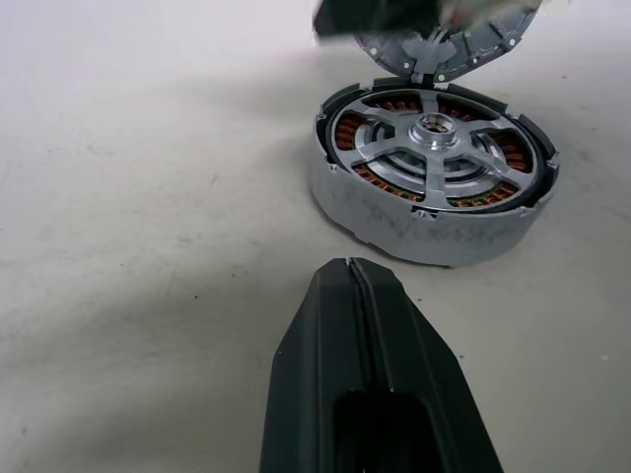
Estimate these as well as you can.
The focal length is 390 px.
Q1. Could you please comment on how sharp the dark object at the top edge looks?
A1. It looks blurry, with soft edges.

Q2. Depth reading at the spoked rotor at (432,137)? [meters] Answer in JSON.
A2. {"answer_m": 0.143}

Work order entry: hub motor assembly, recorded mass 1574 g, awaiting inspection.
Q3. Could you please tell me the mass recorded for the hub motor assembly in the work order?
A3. 1574 g

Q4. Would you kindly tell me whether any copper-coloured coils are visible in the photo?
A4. Yes, copper-coloured coils can be seen between the metal spokes.

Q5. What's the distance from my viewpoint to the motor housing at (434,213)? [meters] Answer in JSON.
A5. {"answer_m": 0.123}

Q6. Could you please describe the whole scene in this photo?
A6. A round, silver-grey motor-like device sits open on a pale surface, showing a spoked metal wheel and copper-coloured coils inside. Behind it is a raised grey cover-like piece, with a blurry dark object near the top edge. Dark gripper jaws reach in from the bottom of the view.

